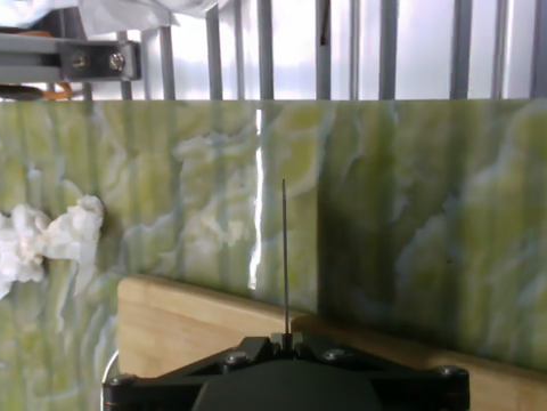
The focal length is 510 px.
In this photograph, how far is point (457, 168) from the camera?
11.14 inches

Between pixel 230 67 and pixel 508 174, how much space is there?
185 millimetres

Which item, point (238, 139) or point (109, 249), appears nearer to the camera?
point (238, 139)

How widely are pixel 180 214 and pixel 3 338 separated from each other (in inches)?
10.44

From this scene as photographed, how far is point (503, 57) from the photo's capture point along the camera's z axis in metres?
0.263

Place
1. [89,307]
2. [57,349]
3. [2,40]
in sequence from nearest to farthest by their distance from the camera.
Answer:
1. [2,40]
2. [89,307]
3. [57,349]

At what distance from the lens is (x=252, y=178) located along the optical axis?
349 mm

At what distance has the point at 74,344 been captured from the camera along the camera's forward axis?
1.538 ft

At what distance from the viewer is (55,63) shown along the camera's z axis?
366 mm

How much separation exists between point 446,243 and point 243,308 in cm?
14.2

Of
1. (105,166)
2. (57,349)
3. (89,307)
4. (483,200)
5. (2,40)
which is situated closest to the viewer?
(483,200)

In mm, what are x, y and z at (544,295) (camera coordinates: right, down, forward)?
(146, 48, 274)

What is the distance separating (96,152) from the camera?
41.4 cm

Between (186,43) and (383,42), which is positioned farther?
(186,43)

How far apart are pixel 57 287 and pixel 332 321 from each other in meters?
0.262

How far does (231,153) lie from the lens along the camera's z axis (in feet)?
1.158

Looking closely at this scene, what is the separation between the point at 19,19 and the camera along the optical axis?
1.320 ft

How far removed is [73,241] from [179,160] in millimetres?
111

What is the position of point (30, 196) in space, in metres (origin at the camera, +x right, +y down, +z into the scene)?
(-0.212, -0.008, 0.461)

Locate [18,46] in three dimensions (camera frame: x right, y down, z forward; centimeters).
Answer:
(-16.3, -10.2, 33.8)

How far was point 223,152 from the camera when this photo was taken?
0.356 m

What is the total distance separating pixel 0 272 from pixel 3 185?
0.254 ft

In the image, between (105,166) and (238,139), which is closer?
(238,139)
